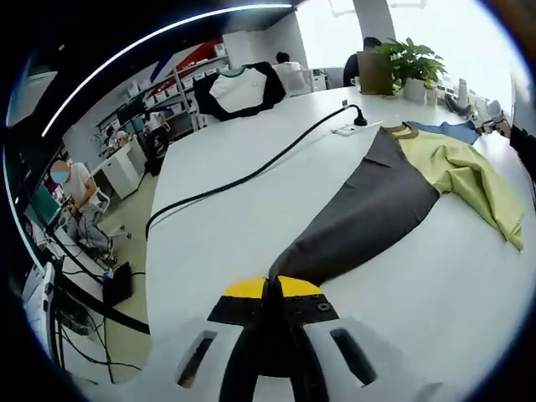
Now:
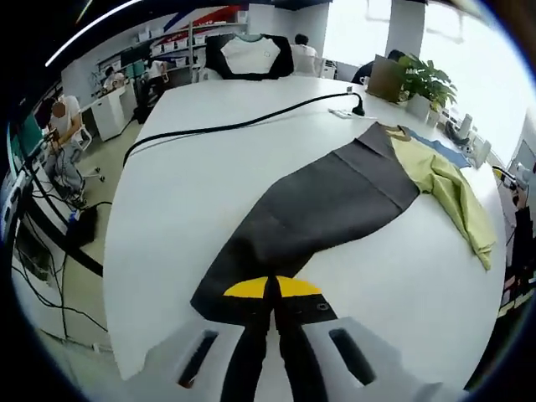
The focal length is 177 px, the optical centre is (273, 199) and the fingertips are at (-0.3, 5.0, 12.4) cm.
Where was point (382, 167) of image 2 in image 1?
[398, 183]
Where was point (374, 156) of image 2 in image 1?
[388, 169]
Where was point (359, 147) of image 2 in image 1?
[371, 166]
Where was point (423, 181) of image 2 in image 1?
[441, 181]
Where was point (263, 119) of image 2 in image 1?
[272, 162]
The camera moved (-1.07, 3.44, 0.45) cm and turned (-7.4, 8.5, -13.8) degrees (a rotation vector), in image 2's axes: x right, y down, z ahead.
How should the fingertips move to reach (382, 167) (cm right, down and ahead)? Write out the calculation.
Match in image 1: (398, 183)
Lens distortion: too large to triangulate
Depth: about 22.7 cm
Right of the camera: about 16.4 cm
Down from the camera: about -4.7 cm
Offset = (right, down, depth) - fingertips = (16.4, -4.7, 22.7) - (-0.3, 5.0, 12.4) = (16.7, -9.7, 10.3) cm
Between the fingers? no
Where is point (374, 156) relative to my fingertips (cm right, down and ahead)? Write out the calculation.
Match in image 1: (388, 169)
Lens distortion: too large to triangulate
Depth: about 24.8 cm
Right of the camera: about 16.5 cm
Down from the camera: about -7.0 cm
Offset = (right, down, depth) - fingertips = (16.5, -7.0, 24.8) - (-0.3, 5.0, 12.4) = (16.8, -12.0, 12.4) cm
Between the fingers? no
